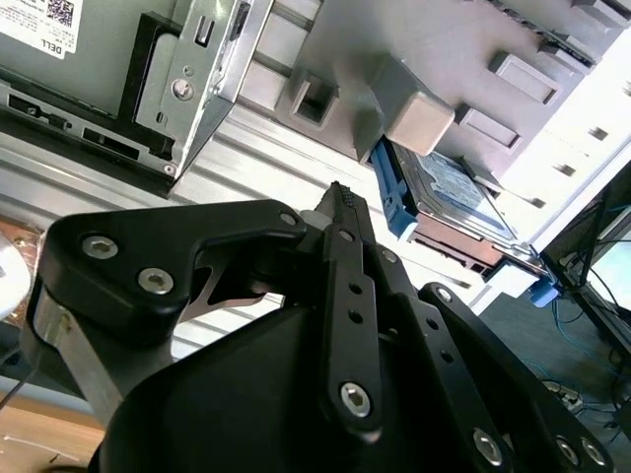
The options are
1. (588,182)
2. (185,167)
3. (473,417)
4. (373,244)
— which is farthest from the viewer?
(588,182)

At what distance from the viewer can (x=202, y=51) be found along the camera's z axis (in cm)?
16.3

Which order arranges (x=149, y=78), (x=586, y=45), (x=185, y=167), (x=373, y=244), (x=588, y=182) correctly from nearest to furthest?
(x=373, y=244), (x=149, y=78), (x=185, y=167), (x=586, y=45), (x=588, y=182)

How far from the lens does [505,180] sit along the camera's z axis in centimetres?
37.7

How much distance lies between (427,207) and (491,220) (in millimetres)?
67

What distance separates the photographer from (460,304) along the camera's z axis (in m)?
0.11

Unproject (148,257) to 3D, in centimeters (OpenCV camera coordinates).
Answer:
(-3.3, 0.5, 7.8)

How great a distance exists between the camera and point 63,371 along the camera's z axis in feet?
0.27

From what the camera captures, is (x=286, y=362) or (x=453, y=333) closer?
(x=286, y=362)

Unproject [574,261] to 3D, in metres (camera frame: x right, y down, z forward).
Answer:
(0.912, 0.096, 1.355)

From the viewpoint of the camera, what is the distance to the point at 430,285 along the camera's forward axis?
118 mm

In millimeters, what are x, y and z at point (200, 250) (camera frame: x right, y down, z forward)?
(-26, 4, 88)

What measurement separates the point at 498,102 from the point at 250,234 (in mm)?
307

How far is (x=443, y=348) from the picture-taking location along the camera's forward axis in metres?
0.09

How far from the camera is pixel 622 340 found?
1.02m

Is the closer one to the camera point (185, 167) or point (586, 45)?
point (185, 167)

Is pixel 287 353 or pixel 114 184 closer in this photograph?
pixel 287 353

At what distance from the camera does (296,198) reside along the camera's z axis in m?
0.39

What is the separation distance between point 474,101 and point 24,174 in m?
0.43

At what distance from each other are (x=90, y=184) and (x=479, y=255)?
362mm

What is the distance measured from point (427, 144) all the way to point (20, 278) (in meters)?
0.44

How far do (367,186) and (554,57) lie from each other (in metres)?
0.18

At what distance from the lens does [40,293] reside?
77 mm
